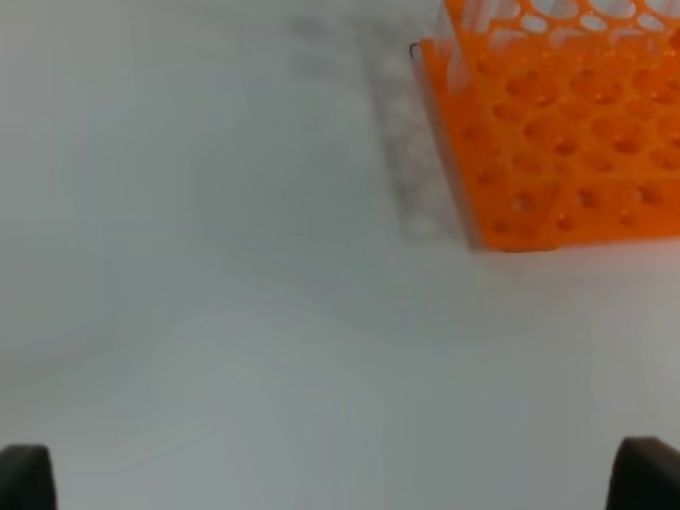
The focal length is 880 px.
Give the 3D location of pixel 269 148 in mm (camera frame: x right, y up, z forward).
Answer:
(-36, 55, 460)

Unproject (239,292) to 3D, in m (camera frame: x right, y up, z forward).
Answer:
(-0.046, -0.017, 0.398)

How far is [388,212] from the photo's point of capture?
1.450ft

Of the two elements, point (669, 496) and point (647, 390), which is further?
point (647, 390)

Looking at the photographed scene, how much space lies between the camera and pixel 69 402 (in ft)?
1.150

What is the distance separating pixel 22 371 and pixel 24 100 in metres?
0.166

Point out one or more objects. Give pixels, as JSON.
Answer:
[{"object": "rack", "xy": [603, 129]}]

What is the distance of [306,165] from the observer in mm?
455

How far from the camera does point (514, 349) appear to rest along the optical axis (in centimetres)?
39.7

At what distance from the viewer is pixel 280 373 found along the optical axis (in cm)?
37.3

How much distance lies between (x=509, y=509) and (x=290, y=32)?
30.3 centimetres

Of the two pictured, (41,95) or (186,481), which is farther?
(41,95)

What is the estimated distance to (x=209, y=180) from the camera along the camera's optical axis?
440 millimetres

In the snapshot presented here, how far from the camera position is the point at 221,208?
0.429 meters

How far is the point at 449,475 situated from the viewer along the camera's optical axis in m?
0.354

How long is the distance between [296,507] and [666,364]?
18.2 cm

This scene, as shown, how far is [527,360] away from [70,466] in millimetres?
198

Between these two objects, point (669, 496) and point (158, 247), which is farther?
point (158, 247)
